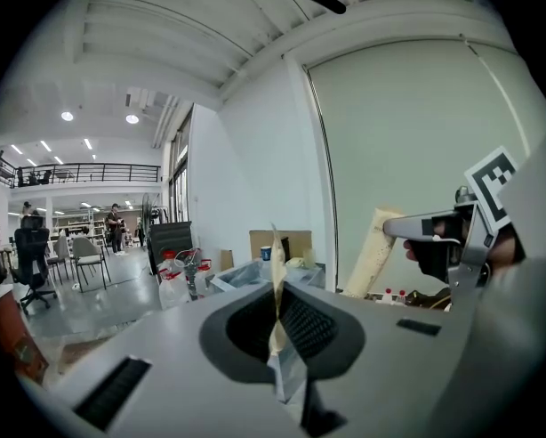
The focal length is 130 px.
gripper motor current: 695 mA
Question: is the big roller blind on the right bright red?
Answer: No, it's pale grey-green.

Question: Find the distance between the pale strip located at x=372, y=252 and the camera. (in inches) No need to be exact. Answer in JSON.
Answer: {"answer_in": 7}

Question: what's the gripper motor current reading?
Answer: The gripper motor current reads 695 mA.

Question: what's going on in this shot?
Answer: A wide-angle gripper camera looks across a bright workshop or office with chairs and a railed upper level, while another hand-held gripper with a black and white marker is at the right by a pale slab-like object.

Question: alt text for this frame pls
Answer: Fisheye gripper view of a bright indoor workspace with a second gripper on the right.

